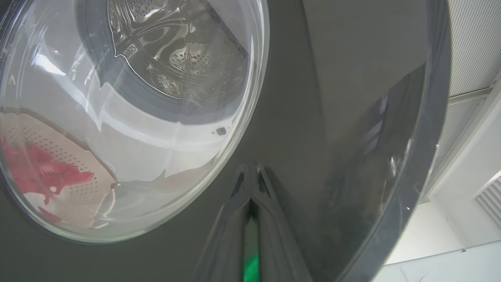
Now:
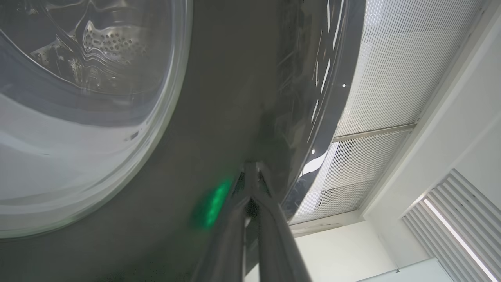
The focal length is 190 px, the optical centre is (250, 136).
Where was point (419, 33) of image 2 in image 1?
out of view
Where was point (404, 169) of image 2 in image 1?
[478, 142]
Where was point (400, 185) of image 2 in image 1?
[474, 161]
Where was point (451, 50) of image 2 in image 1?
out of view
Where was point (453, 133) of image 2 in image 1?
out of view
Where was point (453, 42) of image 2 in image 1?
out of view
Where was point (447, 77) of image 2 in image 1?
out of view
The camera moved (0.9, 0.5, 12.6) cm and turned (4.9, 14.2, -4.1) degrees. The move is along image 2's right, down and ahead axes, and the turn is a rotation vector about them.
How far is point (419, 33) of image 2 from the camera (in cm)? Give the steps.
In image 1: out of view, so can't triangulate
Estimated depth ≈ 122.0 cm
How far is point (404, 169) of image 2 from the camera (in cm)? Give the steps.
In image 1: (478, 142)
Lens distortion: too large to triangulate
Estimated depth ≈ 185.4 cm
